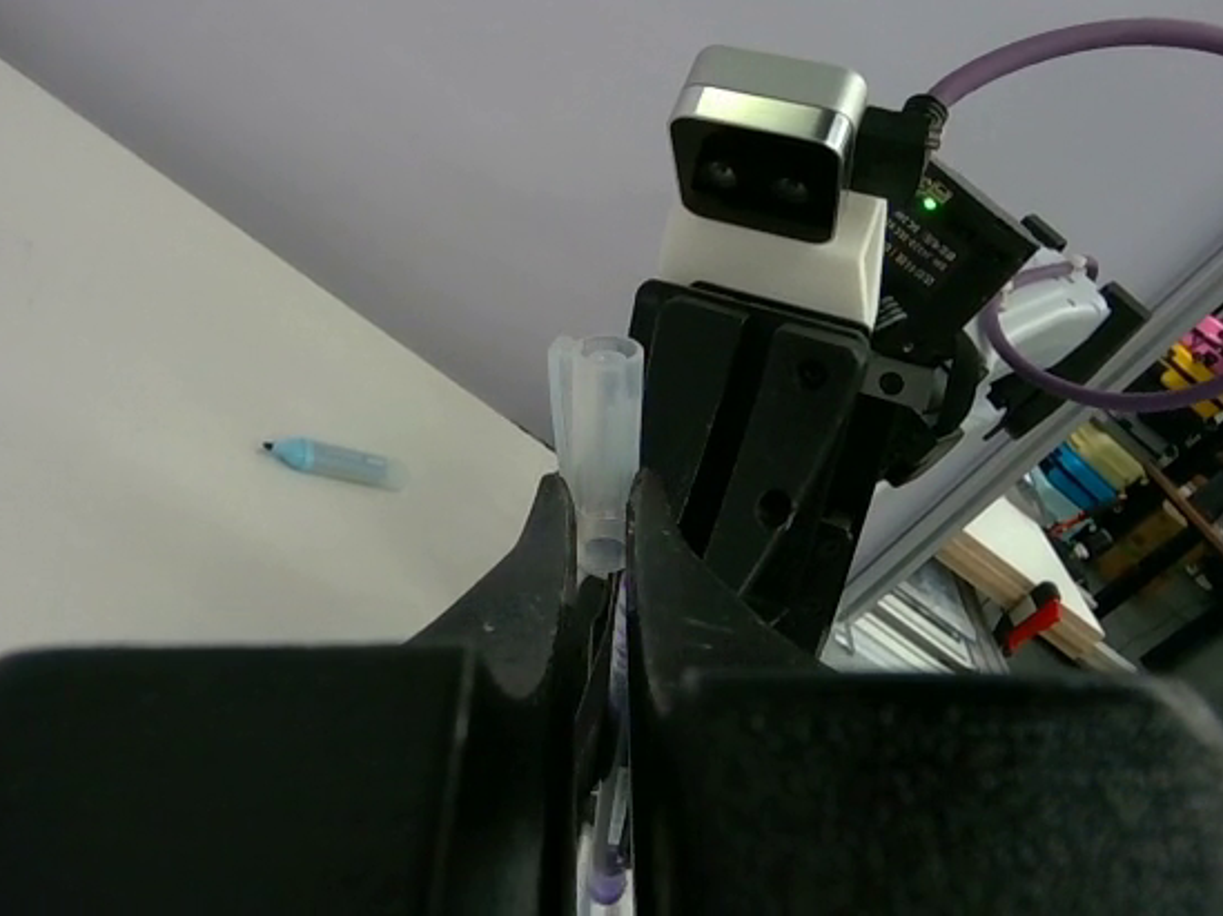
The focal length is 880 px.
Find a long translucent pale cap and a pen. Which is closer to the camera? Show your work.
Long translucent pale cap: at (595, 371), depth ≈ 13.4 cm
Pen: at (328, 460), depth ≈ 58.0 cm
Compare the depths: 13.4 < 58.0
Closer to the camera: long translucent pale cap
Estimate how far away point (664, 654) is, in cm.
7.6
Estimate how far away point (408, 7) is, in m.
0.715
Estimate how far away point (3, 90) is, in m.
0.682
